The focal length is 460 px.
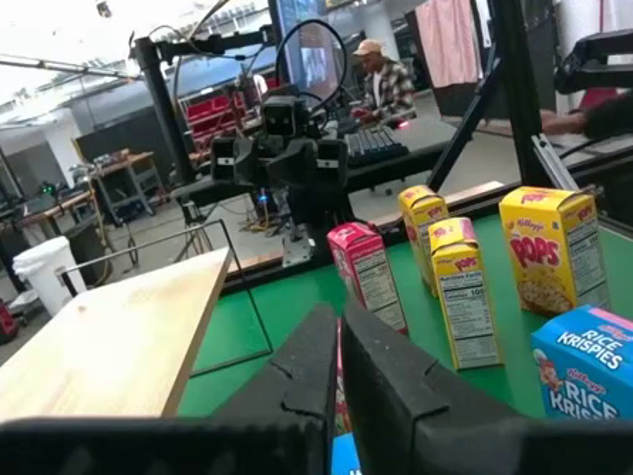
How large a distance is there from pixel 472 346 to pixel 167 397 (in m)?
0.27

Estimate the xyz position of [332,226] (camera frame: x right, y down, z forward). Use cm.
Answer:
(2.6, -1.9, 81.0)

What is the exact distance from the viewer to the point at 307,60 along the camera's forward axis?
4.076ft

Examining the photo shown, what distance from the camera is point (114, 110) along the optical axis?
4876 mm

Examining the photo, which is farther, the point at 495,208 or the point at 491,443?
the point at 495,208

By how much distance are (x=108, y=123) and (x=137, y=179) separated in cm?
67.0

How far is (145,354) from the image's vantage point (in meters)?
0.35

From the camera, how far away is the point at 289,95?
2.139 ft

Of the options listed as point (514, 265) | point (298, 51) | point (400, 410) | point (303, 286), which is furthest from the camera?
point (298, 51)

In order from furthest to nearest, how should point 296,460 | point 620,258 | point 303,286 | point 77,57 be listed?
point 77,57 > point 303,286 > point 620,258 > point 296,460

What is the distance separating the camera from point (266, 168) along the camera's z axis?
54.7 cm

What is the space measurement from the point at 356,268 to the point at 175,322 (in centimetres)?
19.2

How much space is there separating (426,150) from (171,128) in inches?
25.99

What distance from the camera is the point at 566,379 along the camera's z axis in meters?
0.25

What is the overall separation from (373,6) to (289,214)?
4.70 meters

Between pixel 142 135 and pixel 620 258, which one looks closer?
pixel 620 258

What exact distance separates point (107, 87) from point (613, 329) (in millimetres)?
5379

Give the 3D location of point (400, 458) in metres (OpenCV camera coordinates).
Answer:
(0.011, 0.030, 0.063)

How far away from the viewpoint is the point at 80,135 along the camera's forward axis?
4.82 m

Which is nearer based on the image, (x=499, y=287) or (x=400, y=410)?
(x=400, y=410)

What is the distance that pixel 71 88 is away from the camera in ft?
15.37

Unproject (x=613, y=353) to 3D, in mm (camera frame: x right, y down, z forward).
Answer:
(144, 56, 228)

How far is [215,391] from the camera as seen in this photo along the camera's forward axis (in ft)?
1.72
